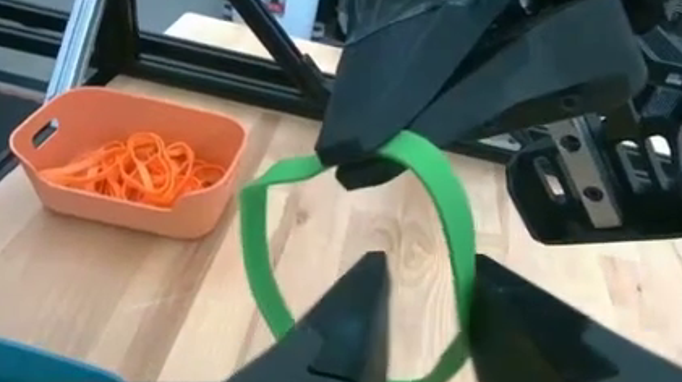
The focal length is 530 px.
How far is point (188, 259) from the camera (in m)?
0.391
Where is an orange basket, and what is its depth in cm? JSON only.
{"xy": [98, 115], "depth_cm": 42.8}
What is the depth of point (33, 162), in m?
0.381
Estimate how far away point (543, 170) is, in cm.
18.5
